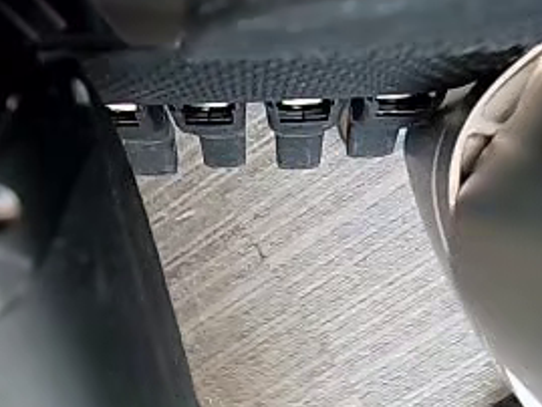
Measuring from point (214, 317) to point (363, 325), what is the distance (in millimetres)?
151

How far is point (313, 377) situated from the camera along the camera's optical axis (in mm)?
611

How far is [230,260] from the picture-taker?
1.991ft

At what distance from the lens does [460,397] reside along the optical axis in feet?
1.991

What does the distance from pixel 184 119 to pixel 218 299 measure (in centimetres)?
50.2

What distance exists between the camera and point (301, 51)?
0.066 meters

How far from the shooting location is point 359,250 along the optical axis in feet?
1.978

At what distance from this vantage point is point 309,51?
0.066m

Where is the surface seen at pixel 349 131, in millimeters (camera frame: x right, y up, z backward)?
(17, 16, -139)

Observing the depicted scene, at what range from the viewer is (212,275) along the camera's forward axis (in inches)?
23.93

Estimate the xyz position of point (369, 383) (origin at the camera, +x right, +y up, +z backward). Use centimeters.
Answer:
(10.0, -18.4, -60.9)

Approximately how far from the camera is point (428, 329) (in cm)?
60.5

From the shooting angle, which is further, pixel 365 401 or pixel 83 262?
pixel 365 401

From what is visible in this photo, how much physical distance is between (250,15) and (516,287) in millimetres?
64

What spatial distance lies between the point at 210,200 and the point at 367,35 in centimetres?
54.6

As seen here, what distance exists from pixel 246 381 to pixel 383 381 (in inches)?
5.53

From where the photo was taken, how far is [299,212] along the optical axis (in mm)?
603

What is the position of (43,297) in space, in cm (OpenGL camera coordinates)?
(-1.7, -0.7, -4.4)

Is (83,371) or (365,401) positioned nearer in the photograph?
(83,371)

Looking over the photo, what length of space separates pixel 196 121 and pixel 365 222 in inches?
19.36
